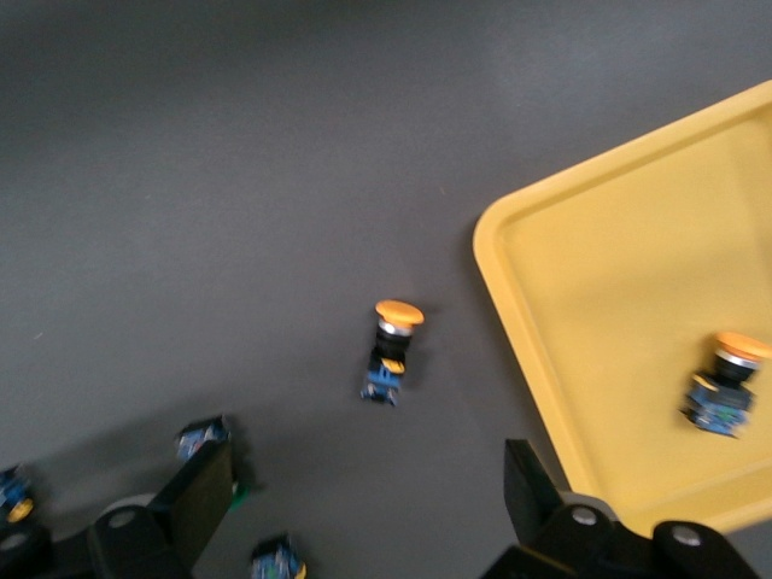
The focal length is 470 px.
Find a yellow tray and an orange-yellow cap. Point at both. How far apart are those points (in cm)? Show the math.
Yellow tray: pixel (633, 253), depth ~ 37.3 cm
Orange-yellow cap: pixel (401, 314), depth ~ 36.7 cm
Gap across the image ~ 19.3 cm
Depth gap = 37.3 - 36.7 = 0.6 cm
Distance = sqrt(gap across the image**2 + depth gap**2) = sqrt(19.3**2 + 0.6**2) = 19.3 cm
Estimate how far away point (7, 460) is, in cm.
44.3
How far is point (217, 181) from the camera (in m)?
0.380
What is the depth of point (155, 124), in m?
0.373
